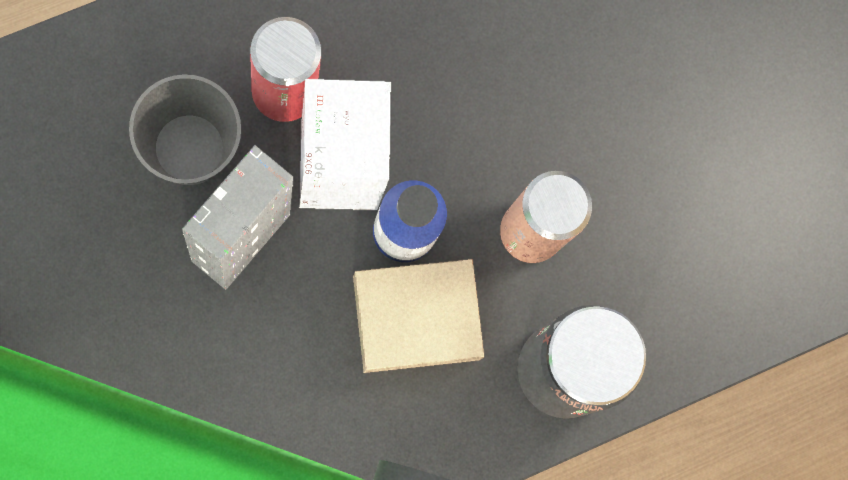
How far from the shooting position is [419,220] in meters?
1.296

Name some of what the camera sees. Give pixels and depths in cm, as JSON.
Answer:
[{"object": "cup", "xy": [185, 129], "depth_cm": 141.6}, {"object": "can", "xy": [283, 66], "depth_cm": 129.9}]

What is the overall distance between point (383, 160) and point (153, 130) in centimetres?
21.8

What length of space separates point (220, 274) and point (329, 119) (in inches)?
5.80

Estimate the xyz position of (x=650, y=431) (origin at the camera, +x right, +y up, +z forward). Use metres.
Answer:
(0.294, -0.249, 2.251)

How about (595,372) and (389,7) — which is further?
(389,7)

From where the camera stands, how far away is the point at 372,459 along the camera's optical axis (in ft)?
4.573

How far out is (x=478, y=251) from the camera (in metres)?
1.427

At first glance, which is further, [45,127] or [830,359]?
[830,359]

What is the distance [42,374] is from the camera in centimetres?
87.0

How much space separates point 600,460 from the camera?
223.9 cm

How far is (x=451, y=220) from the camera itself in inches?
56.27

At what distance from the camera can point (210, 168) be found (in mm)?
1413

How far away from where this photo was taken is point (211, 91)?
53.53 inches

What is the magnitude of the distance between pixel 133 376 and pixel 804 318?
55.4cm

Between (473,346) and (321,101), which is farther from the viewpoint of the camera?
(473,346)

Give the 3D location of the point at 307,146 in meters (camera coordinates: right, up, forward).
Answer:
(-0.086, 0.069, 1.285)

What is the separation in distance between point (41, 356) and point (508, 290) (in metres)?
0.380
